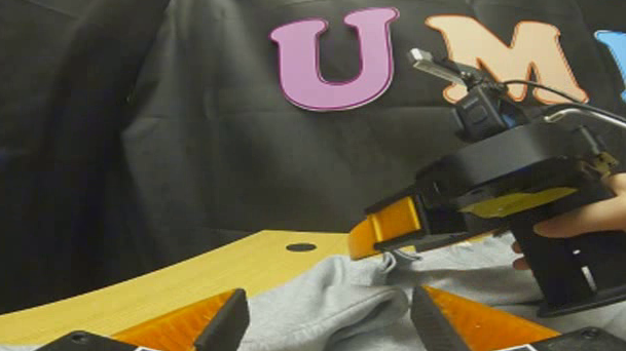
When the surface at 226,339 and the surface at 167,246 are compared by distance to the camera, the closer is the surface at 226,339.
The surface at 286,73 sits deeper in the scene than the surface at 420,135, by 106 millimeters.
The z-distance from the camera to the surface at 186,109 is 858 millimeters.
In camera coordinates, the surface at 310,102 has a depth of 779 millimeters.
